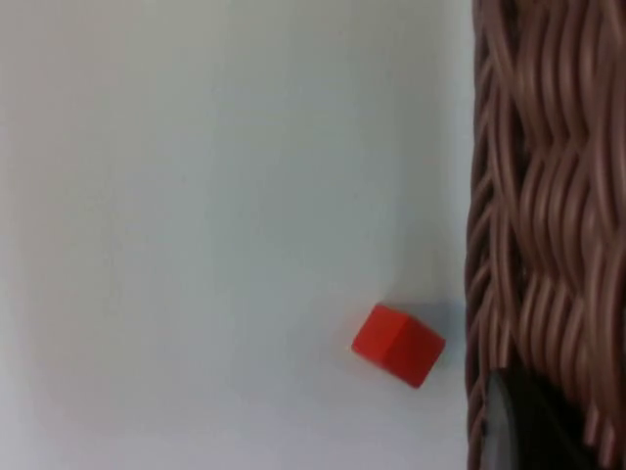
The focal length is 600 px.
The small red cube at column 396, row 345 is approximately 4.2cm in width.
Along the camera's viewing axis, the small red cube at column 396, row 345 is 30.3cm out.
